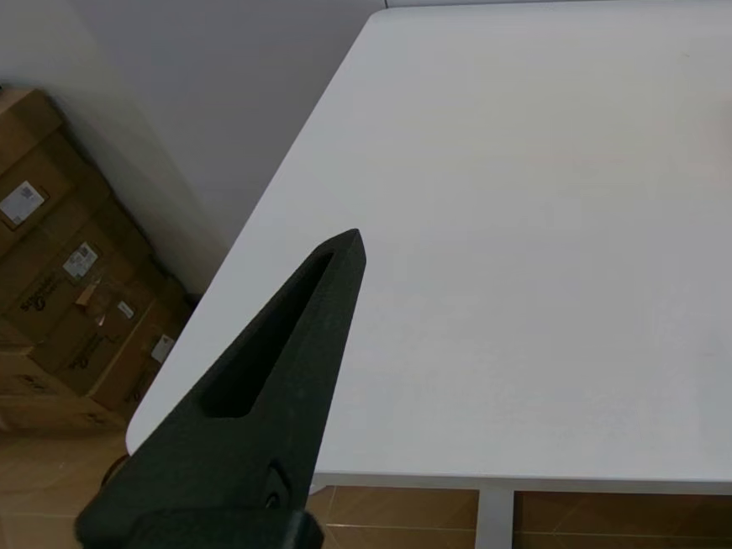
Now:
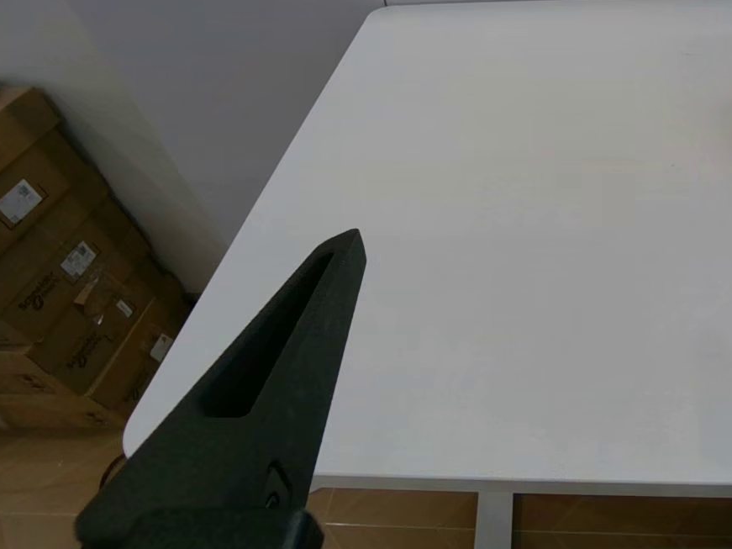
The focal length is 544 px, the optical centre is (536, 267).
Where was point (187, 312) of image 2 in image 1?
[189, 313]
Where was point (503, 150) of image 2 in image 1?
[503, 150]
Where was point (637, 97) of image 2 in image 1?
[636, 98]
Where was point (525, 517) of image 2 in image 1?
[526, 518]
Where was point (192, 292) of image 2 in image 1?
[193, 294]
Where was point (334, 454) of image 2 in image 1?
[336, 452]
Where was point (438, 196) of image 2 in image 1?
[438, 196]
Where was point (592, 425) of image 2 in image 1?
[592, 424]
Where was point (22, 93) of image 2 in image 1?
[25, 95]
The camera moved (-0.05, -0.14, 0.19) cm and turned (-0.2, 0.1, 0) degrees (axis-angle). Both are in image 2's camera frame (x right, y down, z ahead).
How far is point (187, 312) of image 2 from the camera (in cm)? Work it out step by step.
Match in image 1: (189, 313)
Lens distortion: small
Corrected for the turn = (189, 313) rotated by (0.2, -0.1, 0) degrees = (188, 311)
Parallax in x = 188 - 187 = 1 px, too small to triangulate
Depth ~ 119.9 cm
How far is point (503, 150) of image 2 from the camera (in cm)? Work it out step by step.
Match in image 1: (503, 150)
Lens distortion: small
Corrected for the turn = (503, 150) rotated by (0.2, -0.1, 0) degrees = (502, 148)
Parallax in y = 148 - 150 = -2 px, too small to triangulate
Depth ~ 45.1 cm
